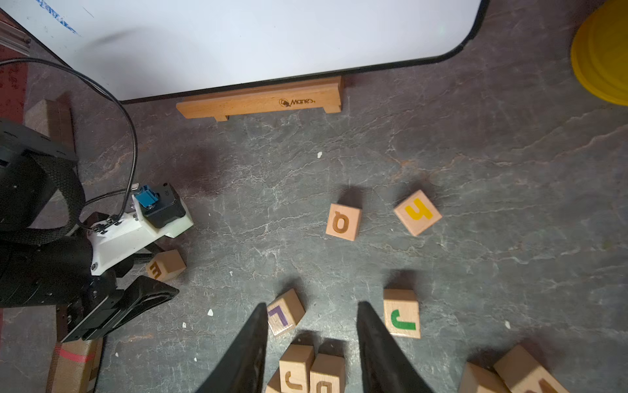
In the real world, how wide is the light-wood letter block at x=417, y=213?
0.029 meters
Say the depth of the light-wood letter block at x=417, y=213.
0.199 meters
Distance of the wooden stand at x=317, y=93 from the lens?
0.205 meters
